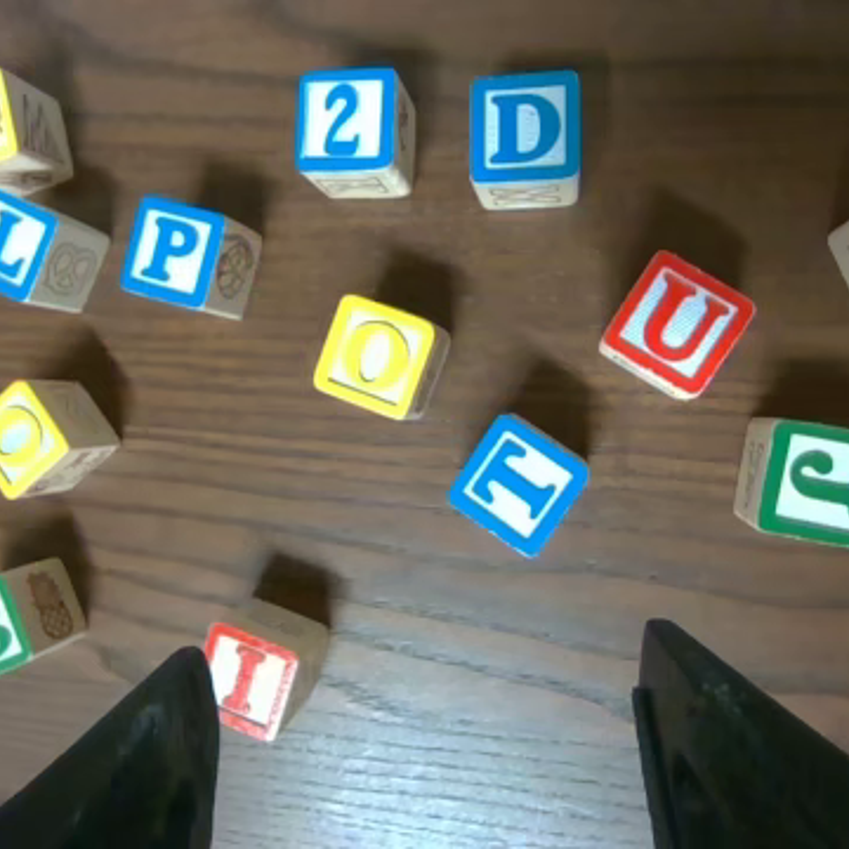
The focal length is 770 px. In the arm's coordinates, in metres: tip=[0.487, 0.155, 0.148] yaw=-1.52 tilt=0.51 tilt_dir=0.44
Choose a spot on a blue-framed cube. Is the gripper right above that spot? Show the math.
Blue-framed cube: at (524, 475)
Spot straight below the gripper: (507, 550)
Error right in the picture ~ 0.007 m
Error up in the picture ~ 0.025 m
Picture right, in the arm's axes = (cos(yaw), sin(yaw)) = (cos(-1.52), sin(-1.52)) = (0.051, -0.999)
Picture up, in the arm's axes = (-sin(yaw), cos(yaw)) = (0.999, 0.051)
Move = error right * picture right + error up * picture up = 0.007 * (0.051, -0.999) + 0.025 * (0.999, 0.051) = (0.025, -0.006) m
Target = tip + move = (0.487, 0.155) + (0.025, -0.006) = (0.512, 0.149) m
Length of the move = sqrt(0.025**2 + (-0.006)**2) = 0.026 m
Lined up (within 0.02 m)? 0.026 >= 0.02, so no
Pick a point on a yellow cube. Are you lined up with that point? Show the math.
Yellow cube: at (390, 345)
Spot straight below the gripper: (507, 550)
Error right in the picture ~ -0.031 m
Error up in the picture ~ 0.062 m
Picture right, in the arm's axes = (cos(yaw), sin(yaw)) = (cos(-1.52), sin(-1.52)) = (0.051, -0.999)
Picture up, in the arm's axes = (-sin(yaw), cos(yaw)) = (0.999, 0.051)
Move = error right * picture right + error up * picture up = -0.031 * (0.051, -0.999) + 0.062 * (0.999, 0.051) = (0.060, 0.034) m
Target = tip + move = (0.487, 0.155) + (0.060, 0.034) = (0.547, 0.189) m
Length of the move = sqrt(0.060**2 + 0.034**2) = 0.069 m
Lined up (within 0.02 m)? 0.069 >= 0.02, so no
